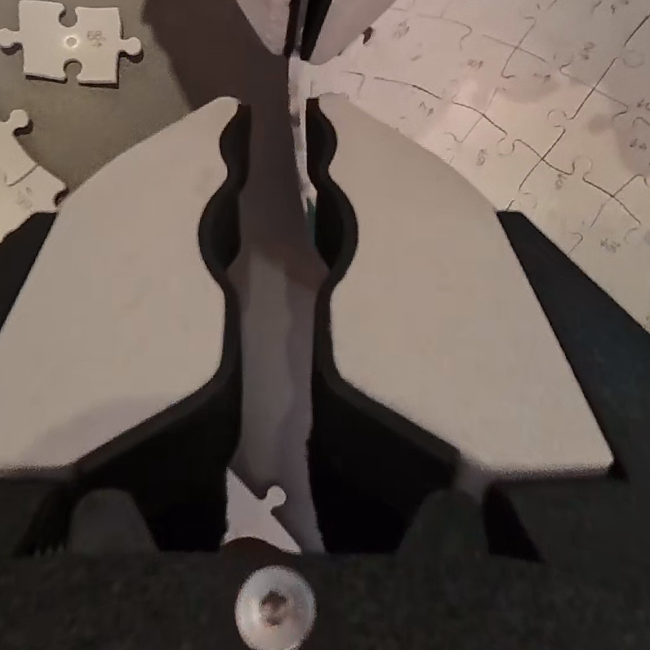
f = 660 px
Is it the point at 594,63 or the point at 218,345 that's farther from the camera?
I'd go with the point at 594,63.
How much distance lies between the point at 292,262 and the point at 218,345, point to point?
The distance is about 137 mm.
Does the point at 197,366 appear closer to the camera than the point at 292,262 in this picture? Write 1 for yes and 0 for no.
1
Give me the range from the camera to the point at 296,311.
The depth is 214 mm.
